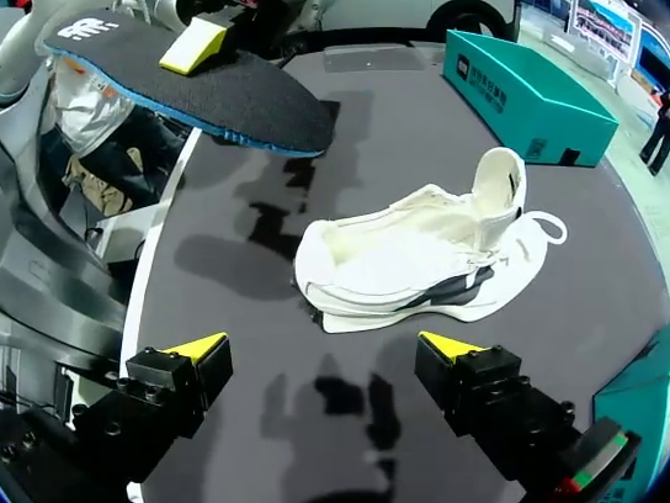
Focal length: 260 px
Is the camera more than 50 centimeters away from point 246,281? no
depth of point 350,184
[centimetres] Roughly is fine. From the viewpoint of this photo, point 350,184 is 37 centimeters away.
please estimate depth for point 526,345
[centimetres] Roughly is fine. The estimated depth of point 526,345 from the camera is 23 centimeters.
Between point 296,297 and point 253,116, which is at greater depth? Comparing how far point 296,297 and point 253,116 are from the camera, the farther is point 296,297.
What is the distance between the camera and point 137,297? [centimetres] Roughly is fine. The range from the camera to point 137,297 is 32 centimeters.
